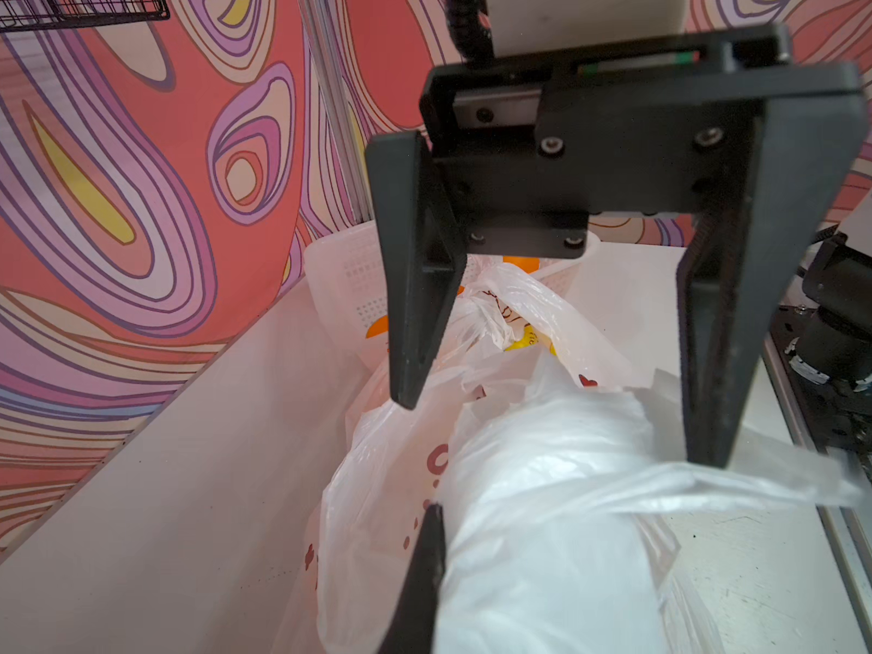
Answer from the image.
How far does the bunched twist at (x=488, y=322) lie from the point of view of this shot (inches)? Format: JSON
Answer:
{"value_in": 11.9}
Follow the gripper's pointing line: does it get within 1 in of the bunched twist at (x=488, y=322)? Format: JSON
Answer:
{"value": false}
